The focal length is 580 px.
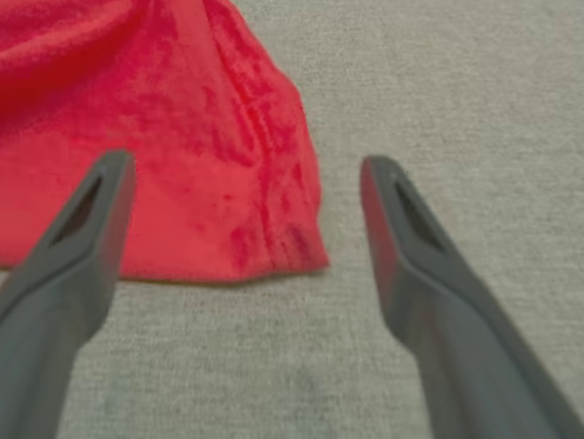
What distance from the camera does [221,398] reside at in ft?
0.505

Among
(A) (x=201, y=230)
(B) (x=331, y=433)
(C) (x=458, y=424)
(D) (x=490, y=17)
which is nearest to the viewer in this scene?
(C) (x=458, y=424)

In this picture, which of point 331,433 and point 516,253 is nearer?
point 331,433

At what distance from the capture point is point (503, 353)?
0.239 ft

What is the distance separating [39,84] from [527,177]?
17.3 cm

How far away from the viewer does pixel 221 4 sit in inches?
7.98

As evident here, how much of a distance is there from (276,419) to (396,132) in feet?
0.371

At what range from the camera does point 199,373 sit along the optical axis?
0.157 meters

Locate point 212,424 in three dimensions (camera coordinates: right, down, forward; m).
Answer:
(-0.020, 0.050, 0.150)

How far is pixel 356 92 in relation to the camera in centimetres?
23.0

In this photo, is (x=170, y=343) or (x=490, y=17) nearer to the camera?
(x=170, y=343)

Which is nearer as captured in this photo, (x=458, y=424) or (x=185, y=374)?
(x=458, y=424)

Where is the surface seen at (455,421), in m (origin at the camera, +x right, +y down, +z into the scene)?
(0.019, 0.023, 0.071)

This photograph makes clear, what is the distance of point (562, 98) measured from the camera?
236mm

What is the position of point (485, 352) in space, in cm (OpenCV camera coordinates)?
(2.3, 1.6, 7.3)

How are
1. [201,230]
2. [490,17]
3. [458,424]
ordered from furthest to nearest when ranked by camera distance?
[490,17]
[201,230]
[458,424]

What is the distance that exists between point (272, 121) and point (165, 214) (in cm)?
4.7

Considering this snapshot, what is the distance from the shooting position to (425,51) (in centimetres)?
25.2

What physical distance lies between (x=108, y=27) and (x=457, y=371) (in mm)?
170

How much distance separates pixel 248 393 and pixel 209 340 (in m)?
0.018

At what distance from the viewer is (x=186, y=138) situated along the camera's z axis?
0.628 feet

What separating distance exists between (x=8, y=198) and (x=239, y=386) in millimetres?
94

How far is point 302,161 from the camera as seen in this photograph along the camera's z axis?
0.181 m
